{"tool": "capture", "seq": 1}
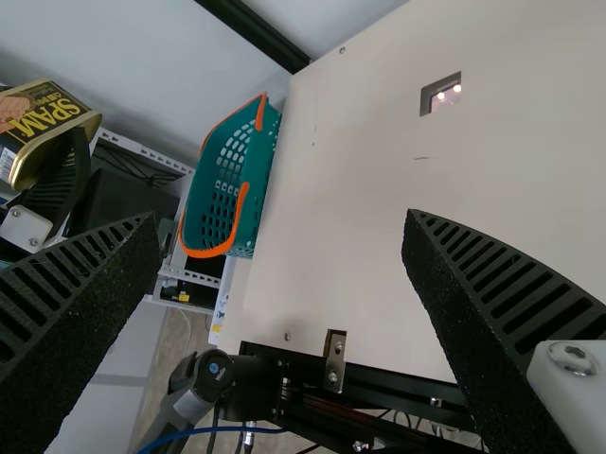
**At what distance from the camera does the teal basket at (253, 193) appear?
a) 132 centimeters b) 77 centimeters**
b

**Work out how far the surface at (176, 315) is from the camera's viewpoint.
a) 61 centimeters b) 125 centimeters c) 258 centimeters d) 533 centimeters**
c

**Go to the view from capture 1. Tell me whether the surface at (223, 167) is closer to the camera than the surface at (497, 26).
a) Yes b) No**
b

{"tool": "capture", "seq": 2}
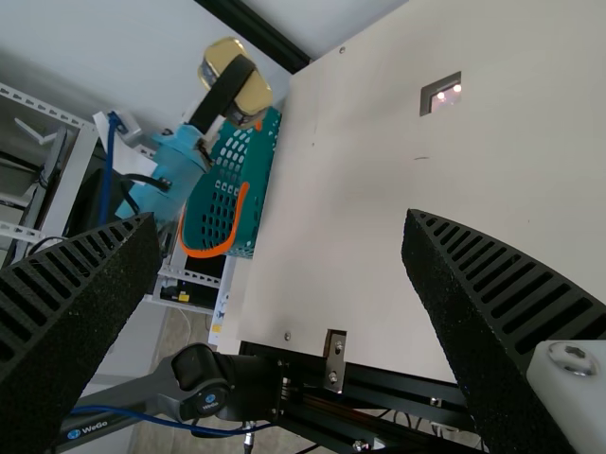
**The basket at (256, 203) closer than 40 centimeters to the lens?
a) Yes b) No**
b

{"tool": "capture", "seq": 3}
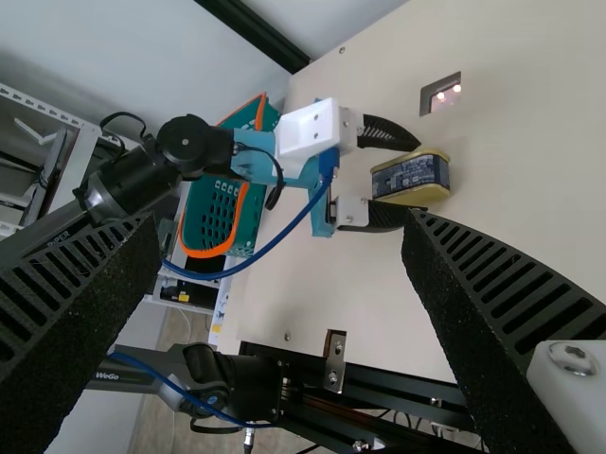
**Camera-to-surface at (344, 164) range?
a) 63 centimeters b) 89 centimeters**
a

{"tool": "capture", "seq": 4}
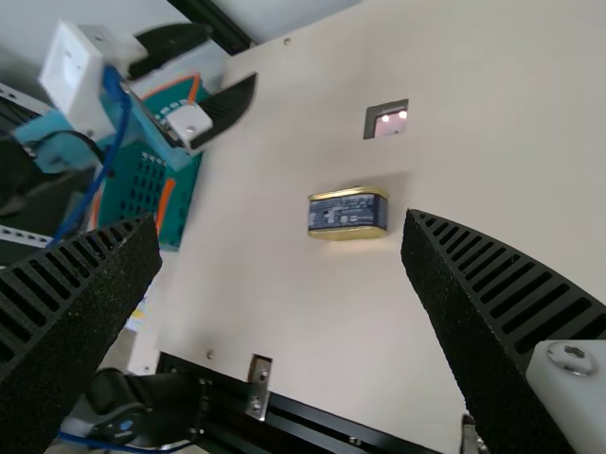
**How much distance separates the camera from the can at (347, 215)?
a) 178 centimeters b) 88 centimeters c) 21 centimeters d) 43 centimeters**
d

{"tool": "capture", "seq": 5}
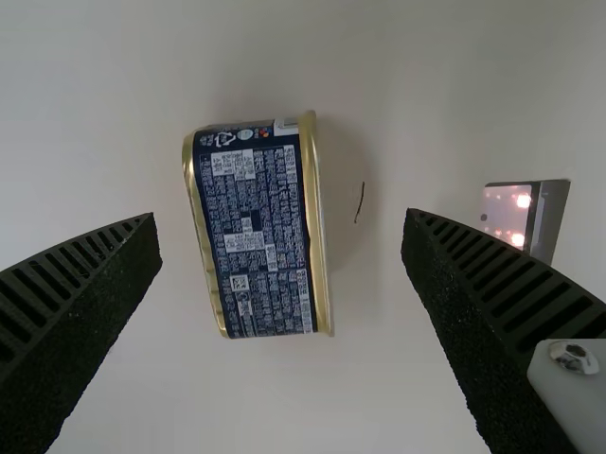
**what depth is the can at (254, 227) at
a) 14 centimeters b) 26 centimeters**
a

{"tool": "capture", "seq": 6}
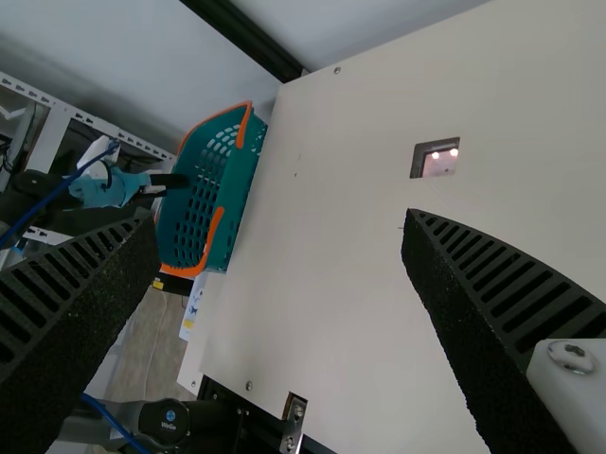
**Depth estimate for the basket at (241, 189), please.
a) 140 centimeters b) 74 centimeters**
b

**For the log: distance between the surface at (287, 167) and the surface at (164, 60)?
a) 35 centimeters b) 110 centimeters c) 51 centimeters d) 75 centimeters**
c

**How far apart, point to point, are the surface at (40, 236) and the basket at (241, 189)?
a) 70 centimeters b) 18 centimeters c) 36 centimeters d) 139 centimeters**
a

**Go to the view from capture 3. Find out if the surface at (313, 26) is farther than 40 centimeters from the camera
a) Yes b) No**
a

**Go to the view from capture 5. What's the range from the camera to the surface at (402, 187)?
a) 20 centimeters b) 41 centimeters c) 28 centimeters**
a

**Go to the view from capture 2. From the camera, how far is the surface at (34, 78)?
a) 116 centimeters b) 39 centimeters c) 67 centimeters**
a

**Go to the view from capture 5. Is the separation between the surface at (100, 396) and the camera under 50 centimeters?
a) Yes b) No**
a

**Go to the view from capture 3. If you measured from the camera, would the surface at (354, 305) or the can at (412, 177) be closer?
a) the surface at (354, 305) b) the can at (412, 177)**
b

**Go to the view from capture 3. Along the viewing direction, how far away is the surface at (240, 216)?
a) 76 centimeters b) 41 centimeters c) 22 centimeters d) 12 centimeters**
a

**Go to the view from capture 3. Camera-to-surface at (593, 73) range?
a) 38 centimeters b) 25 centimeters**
a

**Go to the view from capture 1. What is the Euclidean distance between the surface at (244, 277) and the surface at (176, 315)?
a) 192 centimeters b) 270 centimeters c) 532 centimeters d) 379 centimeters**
a

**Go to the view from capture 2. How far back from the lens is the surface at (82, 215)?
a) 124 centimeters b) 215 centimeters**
a

